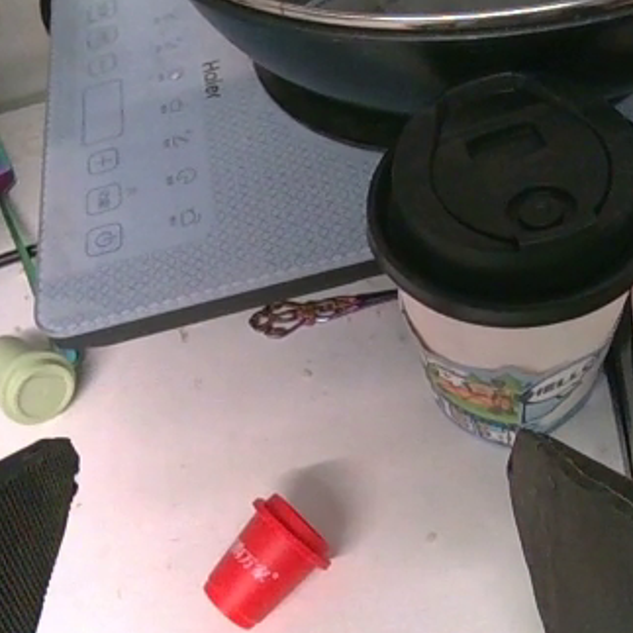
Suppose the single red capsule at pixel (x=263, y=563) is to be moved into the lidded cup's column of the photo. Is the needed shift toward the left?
No.

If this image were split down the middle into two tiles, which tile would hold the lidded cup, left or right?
Right.

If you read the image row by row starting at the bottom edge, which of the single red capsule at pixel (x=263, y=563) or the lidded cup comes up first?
The single red capsule.

